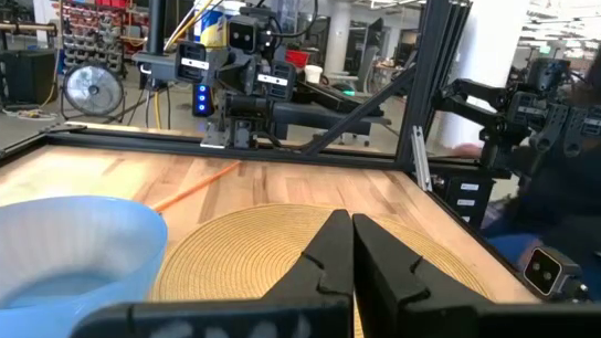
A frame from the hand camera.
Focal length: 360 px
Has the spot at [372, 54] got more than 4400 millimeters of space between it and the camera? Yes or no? no
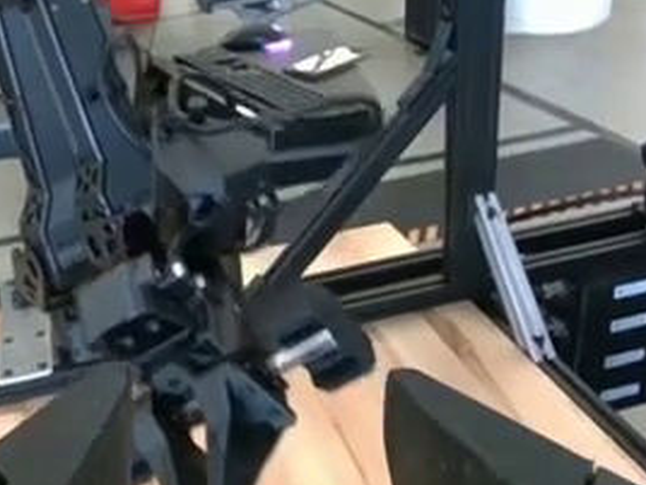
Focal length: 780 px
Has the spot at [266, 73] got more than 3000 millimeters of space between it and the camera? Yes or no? no
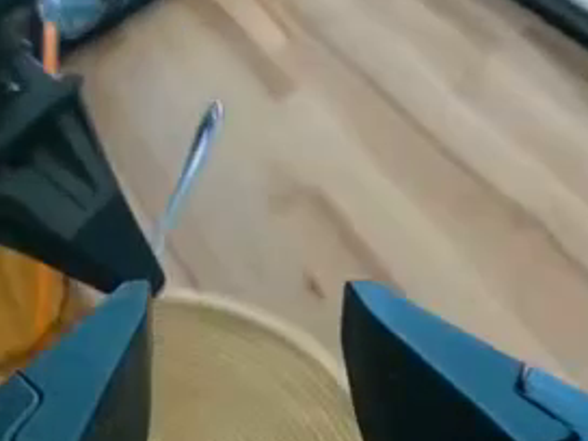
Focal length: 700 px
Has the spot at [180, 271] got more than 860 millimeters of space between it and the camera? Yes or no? no
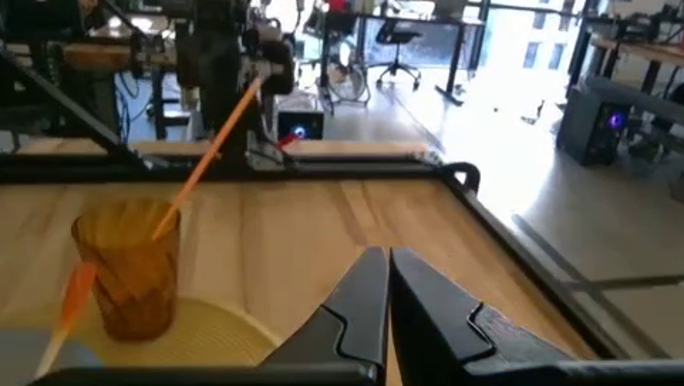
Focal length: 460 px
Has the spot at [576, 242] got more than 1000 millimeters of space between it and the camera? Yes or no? yes
